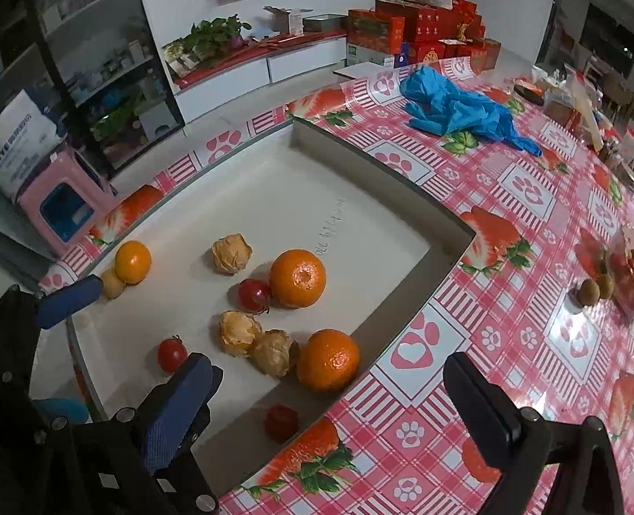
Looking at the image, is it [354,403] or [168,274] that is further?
[168,274]

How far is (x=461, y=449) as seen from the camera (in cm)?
13.7

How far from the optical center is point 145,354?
7.07 inches

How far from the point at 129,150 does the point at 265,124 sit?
1.325 metres

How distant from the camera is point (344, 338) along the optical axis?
0.150 meters

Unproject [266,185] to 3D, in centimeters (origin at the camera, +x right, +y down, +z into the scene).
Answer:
(-4.9, -7.0, 25.9)

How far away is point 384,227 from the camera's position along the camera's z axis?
0.743 ft

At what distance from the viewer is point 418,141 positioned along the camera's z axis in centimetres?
29.5

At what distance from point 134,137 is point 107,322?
1365 millimetres

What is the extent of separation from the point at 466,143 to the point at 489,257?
17.3 centimetres

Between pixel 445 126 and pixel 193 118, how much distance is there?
141.3 cm

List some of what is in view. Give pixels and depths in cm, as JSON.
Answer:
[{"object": "counter", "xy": [491, 257], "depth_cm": 21.2}, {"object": "dark red fruit", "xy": [281, 423], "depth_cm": 14.0}]

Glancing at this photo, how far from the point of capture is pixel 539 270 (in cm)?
20.2

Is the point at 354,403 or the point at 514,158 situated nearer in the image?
the point at 354,403

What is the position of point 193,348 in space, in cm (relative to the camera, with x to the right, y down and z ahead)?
(-9.2, 6.6, 18.2)

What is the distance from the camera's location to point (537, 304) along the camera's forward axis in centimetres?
18.5

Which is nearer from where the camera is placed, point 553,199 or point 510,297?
point 510,297

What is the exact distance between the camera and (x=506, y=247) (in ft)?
0.710
